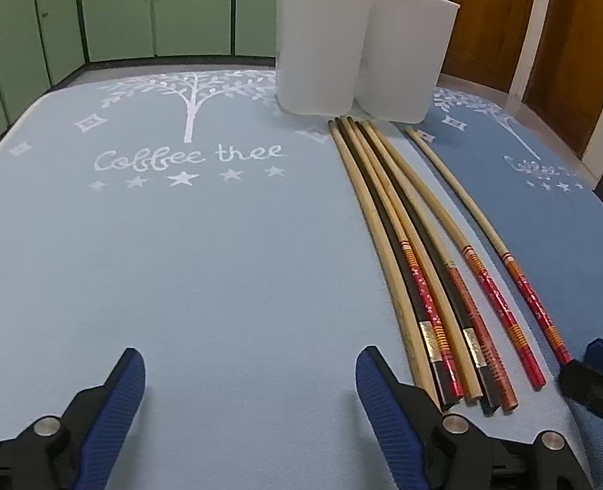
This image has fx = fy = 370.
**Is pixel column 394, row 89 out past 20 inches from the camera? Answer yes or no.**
No

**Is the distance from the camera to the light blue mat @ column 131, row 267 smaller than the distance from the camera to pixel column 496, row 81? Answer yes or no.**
Yes

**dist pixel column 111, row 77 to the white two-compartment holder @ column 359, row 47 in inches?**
Somewhere around 78.4 inches.

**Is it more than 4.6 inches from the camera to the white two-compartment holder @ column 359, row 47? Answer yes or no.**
Yes

